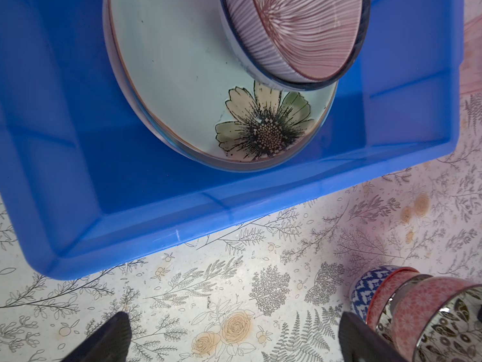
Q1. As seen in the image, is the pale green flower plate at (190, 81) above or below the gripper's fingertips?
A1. above

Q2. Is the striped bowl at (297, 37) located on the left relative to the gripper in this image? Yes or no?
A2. no

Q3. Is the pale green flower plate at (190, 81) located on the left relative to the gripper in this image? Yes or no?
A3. yes

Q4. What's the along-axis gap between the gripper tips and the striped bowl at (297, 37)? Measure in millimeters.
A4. 146 millimeters

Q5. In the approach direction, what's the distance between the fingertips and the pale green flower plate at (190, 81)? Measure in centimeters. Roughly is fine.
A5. 14 centimeters

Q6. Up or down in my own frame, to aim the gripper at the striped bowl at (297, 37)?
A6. up

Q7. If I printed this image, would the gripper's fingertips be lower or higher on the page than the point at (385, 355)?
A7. higher

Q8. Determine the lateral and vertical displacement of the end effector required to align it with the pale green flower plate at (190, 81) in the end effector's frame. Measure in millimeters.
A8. left: 36 millimeters / up: 90 millimeters

